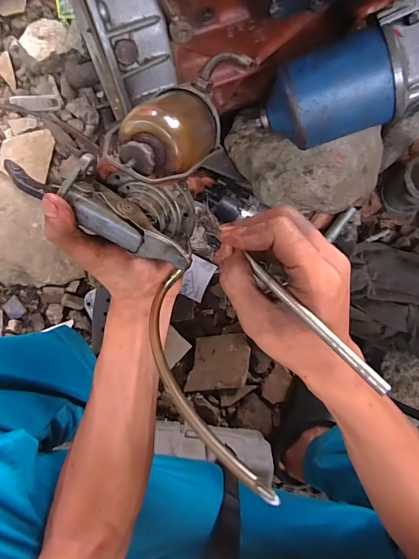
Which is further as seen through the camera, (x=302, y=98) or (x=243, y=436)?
(x=243, y=436)

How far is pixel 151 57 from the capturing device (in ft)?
1.299

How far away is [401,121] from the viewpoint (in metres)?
0.623

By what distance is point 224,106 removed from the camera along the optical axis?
0.561 m

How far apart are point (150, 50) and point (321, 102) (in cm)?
19.9

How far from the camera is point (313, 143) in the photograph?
0.473 m

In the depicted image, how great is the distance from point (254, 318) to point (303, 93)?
0.316 metres

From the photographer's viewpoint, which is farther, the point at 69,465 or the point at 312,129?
the point at 312,129

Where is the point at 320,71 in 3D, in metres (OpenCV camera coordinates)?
(0.127, -0.237, 0.423)

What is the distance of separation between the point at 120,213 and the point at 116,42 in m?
0.216

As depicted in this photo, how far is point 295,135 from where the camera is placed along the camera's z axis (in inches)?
18.34

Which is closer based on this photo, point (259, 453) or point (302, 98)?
point (302, 98)

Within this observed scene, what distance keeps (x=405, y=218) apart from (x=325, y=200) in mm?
276

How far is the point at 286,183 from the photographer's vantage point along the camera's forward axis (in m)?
0.544

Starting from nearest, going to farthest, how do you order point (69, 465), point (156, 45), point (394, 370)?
point (69, 465), point (156, 45), point (394, 370)

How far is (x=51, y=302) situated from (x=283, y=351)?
1.939ft

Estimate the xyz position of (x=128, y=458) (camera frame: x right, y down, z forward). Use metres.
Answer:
(-0.071, 0.157, 0.326)

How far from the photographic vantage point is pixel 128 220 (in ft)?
0.871

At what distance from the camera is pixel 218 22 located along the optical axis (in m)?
0.401

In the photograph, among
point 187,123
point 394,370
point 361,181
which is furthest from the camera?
point 394,370

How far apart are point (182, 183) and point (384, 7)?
32.7cm

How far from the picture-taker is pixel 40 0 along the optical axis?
743 mm

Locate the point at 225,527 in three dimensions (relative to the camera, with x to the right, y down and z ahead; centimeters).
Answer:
(1.7, 27.3, 40.8)
